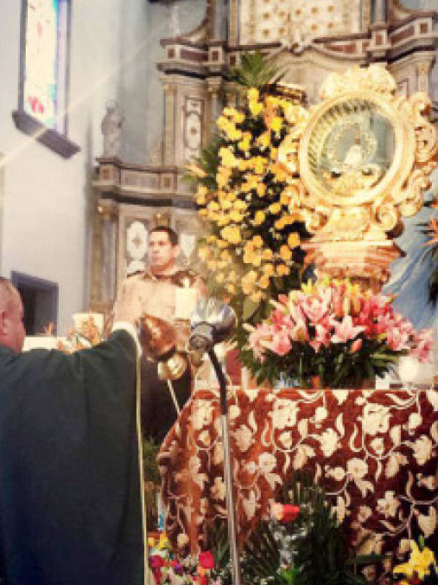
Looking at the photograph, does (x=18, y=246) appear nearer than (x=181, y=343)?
No

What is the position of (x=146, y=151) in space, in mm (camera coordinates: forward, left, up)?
(15239, 1376, 2676)

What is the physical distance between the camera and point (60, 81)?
12489 millimetres

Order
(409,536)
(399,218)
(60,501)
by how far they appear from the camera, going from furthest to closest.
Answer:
(399,218) → (409,536) → (60,501)

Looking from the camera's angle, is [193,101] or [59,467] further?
[193,101]

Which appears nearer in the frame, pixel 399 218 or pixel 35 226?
pixel 399 218

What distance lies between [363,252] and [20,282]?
816 cm

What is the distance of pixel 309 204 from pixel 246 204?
0.34 meters

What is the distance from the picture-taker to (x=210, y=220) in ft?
13.9

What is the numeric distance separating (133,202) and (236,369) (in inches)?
273

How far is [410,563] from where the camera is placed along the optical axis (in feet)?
7.47

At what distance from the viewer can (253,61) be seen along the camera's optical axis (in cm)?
431

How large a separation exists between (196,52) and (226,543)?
12192 millimetres

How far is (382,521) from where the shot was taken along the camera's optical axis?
7.97 ft

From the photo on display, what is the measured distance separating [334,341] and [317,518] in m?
0.59

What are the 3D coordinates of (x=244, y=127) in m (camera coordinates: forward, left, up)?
(4.17, -0.13, 0.85)

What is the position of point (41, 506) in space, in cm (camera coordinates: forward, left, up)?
(200, 45, -54)

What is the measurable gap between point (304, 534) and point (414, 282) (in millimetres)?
2728

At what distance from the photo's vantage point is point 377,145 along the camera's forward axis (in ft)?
12.3

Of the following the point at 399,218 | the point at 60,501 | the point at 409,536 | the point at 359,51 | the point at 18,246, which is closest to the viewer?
the point at 60,501

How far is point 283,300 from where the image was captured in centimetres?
312

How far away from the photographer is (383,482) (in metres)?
2.44

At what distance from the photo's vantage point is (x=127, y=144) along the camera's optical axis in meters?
14.6
